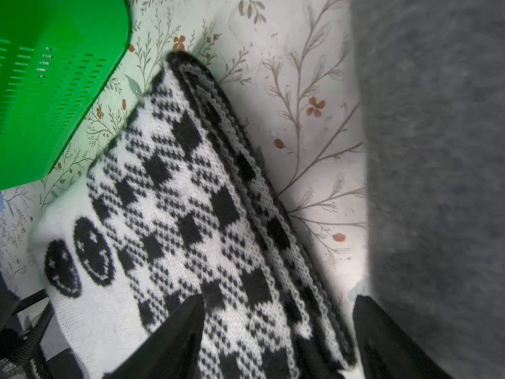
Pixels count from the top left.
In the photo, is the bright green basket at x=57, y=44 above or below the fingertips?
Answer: above
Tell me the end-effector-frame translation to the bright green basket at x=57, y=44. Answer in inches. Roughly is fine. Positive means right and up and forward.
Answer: -7, 4, 5
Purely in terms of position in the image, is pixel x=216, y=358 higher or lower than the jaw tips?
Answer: lower
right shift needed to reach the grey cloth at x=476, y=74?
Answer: yes
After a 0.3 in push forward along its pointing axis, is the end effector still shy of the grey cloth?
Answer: yes
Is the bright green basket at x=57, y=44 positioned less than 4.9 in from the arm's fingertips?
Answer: no
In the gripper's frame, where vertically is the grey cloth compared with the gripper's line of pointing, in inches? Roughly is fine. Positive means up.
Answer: 3
